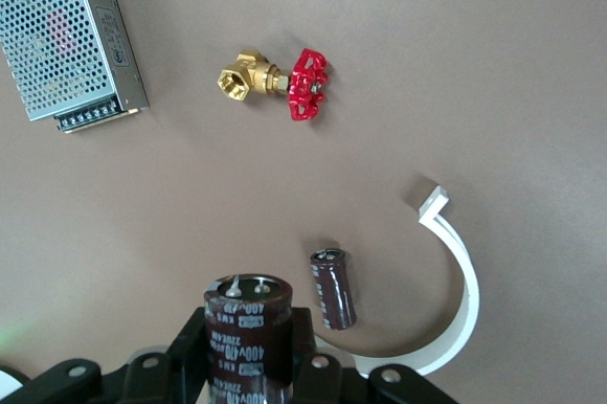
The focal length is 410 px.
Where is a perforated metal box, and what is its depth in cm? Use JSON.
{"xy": [66, 37], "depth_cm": 32.4}
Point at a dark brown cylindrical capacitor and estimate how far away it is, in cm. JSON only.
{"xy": [247, 349], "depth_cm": 12.5}
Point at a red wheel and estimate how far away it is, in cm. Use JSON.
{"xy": [300, 88], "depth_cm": 27.5}
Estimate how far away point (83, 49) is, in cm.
32.2
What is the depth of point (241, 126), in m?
0.341
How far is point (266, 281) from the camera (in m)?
0.144
